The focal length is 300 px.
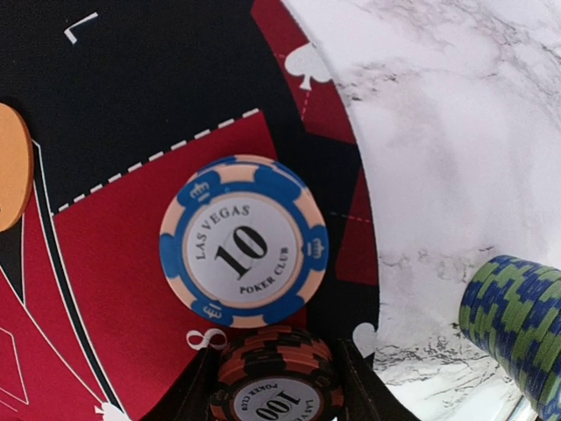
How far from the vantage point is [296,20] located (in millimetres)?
82

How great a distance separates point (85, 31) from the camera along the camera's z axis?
77mm

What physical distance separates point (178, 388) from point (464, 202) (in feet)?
0.358

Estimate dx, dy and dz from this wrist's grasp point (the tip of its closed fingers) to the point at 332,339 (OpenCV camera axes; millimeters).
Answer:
(19, -8, 1)

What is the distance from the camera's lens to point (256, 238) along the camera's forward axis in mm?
68

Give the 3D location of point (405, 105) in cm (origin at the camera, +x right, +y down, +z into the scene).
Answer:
(4.3, -3.4, 8.9)

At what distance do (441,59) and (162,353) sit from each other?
0.143m

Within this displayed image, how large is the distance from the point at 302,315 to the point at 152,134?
0.072 m

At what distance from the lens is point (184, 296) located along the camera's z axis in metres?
0.069

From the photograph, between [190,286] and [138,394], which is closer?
[190,286]

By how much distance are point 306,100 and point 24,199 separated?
100mm

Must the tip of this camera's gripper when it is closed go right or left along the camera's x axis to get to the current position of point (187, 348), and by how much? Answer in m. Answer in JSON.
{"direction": "left", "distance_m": 0.030}

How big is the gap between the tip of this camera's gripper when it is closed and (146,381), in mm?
50

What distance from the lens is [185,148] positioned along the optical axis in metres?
0.084

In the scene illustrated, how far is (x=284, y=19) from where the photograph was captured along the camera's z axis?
0.265ft

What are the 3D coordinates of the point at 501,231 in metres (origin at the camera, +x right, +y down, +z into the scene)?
(0.091, 0.009, 0.097)

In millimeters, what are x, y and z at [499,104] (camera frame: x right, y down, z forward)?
(88, -40, 90)

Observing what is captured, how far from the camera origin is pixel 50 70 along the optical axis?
3.07 inches

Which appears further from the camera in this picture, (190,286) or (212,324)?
(212,324)

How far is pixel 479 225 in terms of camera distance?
3.76 inches

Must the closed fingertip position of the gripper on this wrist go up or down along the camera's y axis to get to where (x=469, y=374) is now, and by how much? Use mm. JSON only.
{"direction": "down", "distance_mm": 25}

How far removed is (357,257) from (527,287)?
0.060 meters

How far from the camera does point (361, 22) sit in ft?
0.277

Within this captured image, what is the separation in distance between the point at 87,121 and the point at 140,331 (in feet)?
0.236
